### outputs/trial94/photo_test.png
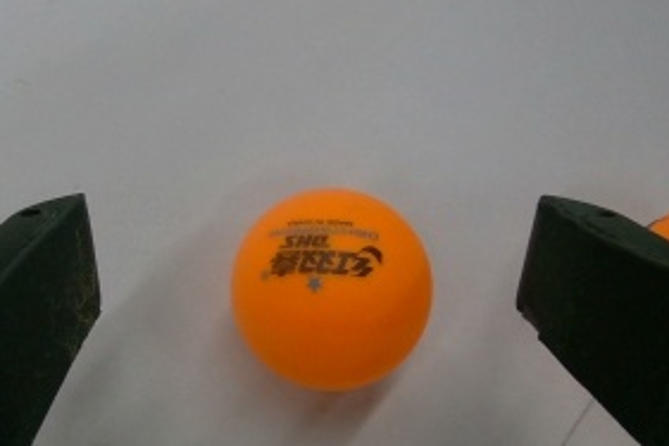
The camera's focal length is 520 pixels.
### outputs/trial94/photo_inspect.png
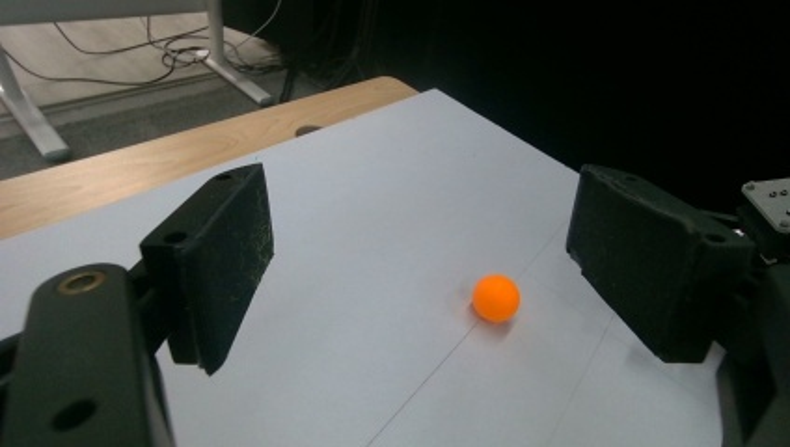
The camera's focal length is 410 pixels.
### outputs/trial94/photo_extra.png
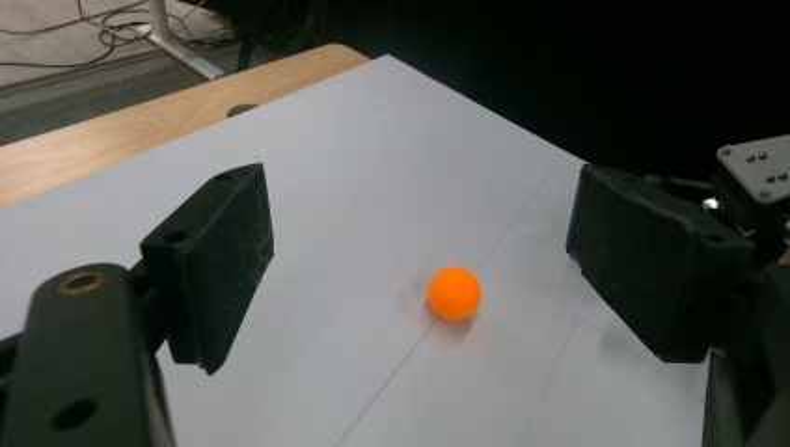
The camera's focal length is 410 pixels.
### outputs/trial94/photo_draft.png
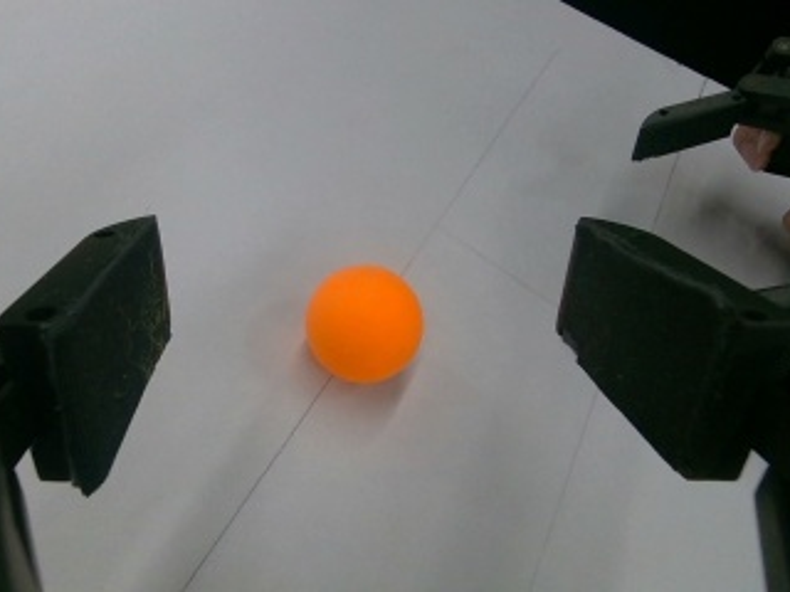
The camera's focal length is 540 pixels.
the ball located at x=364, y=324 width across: 3.9 cm
